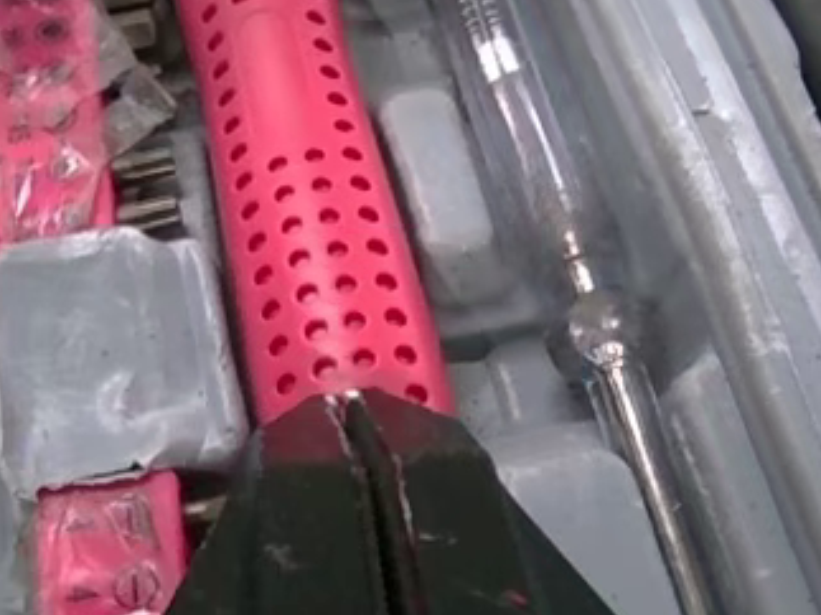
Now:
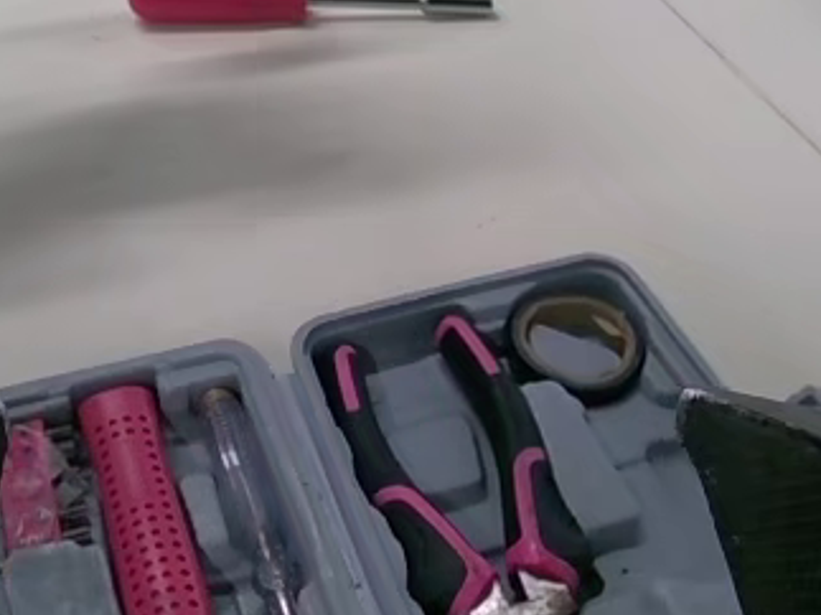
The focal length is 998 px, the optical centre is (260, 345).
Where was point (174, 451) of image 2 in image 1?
[363, 44]
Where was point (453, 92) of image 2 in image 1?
out of view
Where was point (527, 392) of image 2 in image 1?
out of view
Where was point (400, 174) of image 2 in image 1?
out of view
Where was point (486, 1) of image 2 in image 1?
out of view
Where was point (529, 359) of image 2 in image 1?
out of view
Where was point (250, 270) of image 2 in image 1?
out of view
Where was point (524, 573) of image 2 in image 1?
out of view
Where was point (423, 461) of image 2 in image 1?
out of view
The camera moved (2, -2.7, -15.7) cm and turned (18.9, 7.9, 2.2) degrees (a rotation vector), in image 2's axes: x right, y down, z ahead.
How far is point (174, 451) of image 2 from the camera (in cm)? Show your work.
Same point in image 1: (363, 44)
Lens distortion: small
Corrected for the turn = (363, 44) rotated by (-18.9, -7.9, -2.2) degrees = (218, 382)
Parallax in y = 382 - 451 = -69 px
Pixels from centre = 382 - 345 = 37 px
Depth = (focal length * move down - pixels from centre * move ahead) / parallax = (998 * (-2.7) - 37 * (-15.7)) / (-69) = (-2694.6 - (-580.9)) / (-69) = -2113.7 / (-69) = 30.6 cm
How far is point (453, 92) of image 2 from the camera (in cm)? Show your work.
Same point in image 1: out of view, so can't triangulate
Estimated depth ≈ 43.2 cm
